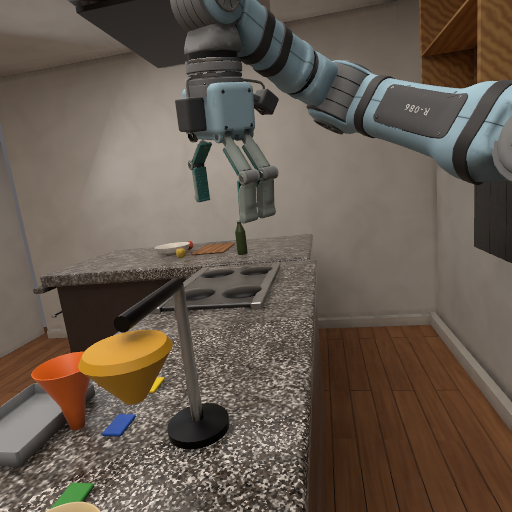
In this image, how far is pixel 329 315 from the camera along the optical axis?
346.0cm

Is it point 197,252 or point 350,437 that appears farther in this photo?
point 197,252

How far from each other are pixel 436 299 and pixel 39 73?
4204mm

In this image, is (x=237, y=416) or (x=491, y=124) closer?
(x=491, y=124)

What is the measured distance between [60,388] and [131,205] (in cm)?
312.1

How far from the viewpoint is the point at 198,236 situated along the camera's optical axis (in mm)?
3520

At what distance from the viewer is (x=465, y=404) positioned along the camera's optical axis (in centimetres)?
212.6

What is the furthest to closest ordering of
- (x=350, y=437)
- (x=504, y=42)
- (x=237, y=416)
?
(x=350, y=437)
(x=504, y=42)
(x=237, y=416)

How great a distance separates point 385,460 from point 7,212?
4017mm

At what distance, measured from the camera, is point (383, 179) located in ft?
10.285

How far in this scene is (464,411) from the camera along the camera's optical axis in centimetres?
206.8

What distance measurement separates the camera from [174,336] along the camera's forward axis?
112.3 cm

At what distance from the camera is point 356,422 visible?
2076mm

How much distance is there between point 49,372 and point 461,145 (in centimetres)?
77.9

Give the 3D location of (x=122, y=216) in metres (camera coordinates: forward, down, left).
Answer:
(3.610, -0.388, 1.310)

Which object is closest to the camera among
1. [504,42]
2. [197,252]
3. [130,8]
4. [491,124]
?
[491,124]

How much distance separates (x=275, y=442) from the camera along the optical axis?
615mm

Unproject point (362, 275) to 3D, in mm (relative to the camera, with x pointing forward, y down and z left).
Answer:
(3331, 177, -965)

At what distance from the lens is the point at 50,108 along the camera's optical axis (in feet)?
11.510

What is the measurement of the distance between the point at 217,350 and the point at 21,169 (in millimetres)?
3689

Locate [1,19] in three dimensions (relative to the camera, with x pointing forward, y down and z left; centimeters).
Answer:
(248.5, -159.8, 172.0)

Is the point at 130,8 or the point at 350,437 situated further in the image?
the point at 350,437

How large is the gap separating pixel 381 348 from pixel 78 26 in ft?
10.964
